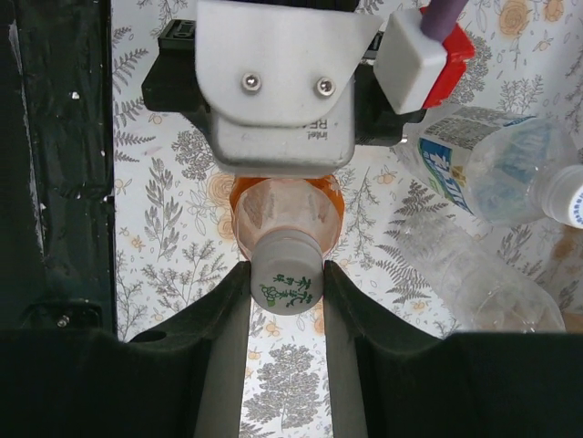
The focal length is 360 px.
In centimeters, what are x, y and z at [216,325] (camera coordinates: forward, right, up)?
(8.2, -1.7, -2.3)

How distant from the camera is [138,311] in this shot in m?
0.399

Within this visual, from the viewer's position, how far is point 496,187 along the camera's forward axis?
21.9 cm

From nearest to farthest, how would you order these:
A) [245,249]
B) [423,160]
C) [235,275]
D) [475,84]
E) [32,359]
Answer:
[32,359]
[235,275]
[245,249]
[423,160]
[475,84]

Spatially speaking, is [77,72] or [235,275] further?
[77,72]

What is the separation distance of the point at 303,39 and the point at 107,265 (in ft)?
1.171

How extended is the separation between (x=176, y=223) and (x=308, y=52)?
29.7 cm

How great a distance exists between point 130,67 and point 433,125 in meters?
0.256

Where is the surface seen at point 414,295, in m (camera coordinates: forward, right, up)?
(0.440, 0.150, -0.089)

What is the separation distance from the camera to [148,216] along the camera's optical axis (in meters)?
0.357

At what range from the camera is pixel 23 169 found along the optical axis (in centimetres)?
32.2

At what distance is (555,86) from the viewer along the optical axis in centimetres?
35.6

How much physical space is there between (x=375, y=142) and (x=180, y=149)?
0.860 ft

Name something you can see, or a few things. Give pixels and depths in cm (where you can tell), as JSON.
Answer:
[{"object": "plain clear bottle", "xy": [474, 277]}, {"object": "white cap", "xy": [284, 285], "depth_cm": 13.1}, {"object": "blue-and-white labelled bottle", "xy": [479, 169], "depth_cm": 22.2}]

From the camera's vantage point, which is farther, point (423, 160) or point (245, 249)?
point (423, 160)

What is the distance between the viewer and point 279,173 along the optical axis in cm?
11.1

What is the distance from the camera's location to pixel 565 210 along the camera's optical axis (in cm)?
18.2

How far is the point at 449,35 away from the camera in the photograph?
0.081 m
